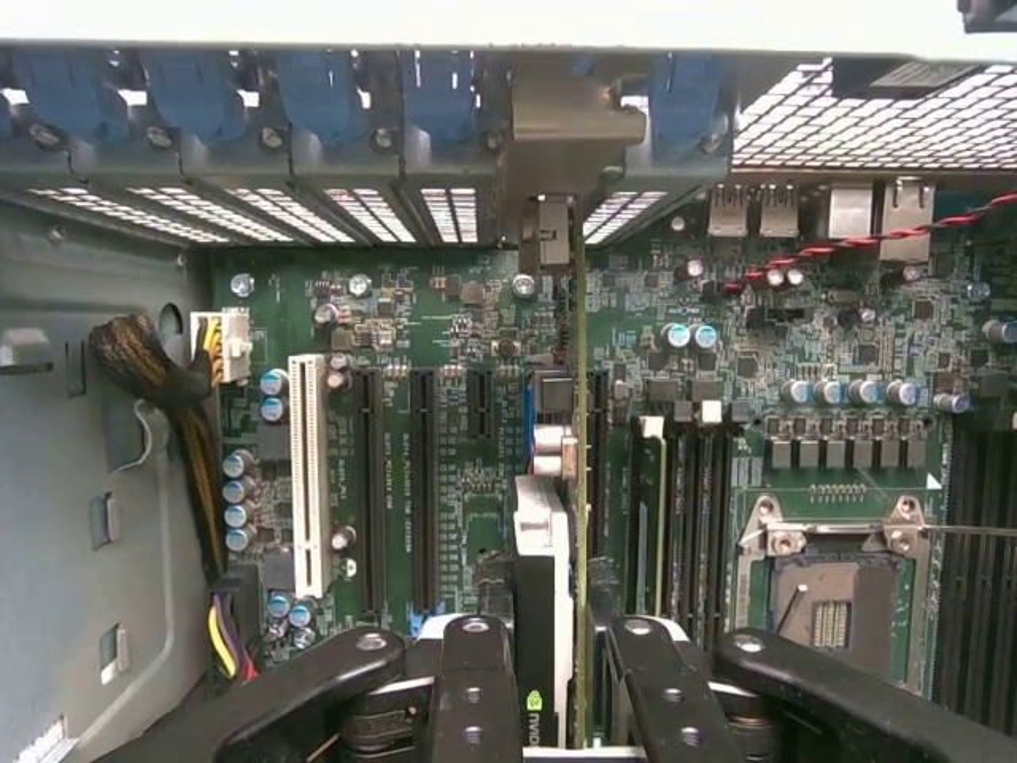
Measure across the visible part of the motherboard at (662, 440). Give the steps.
Real size ≈ 27.6 cm
Edges: (222, 419), (950, 454)
Size in pixels = √((950 − 222)² + (454 − 419)²) = 729 px
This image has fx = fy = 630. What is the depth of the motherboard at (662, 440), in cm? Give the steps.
Depth = focal length × real size / size in pixels = 630 × 27.6 / 729 = 23.9 cm
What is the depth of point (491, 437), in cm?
23.2
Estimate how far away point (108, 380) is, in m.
0.17
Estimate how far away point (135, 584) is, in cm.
18.8
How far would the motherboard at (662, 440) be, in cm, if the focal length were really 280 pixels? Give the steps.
Depth = focal length × real size / size in pixels = 280 × 27.6 / 729 = 10.6 cm
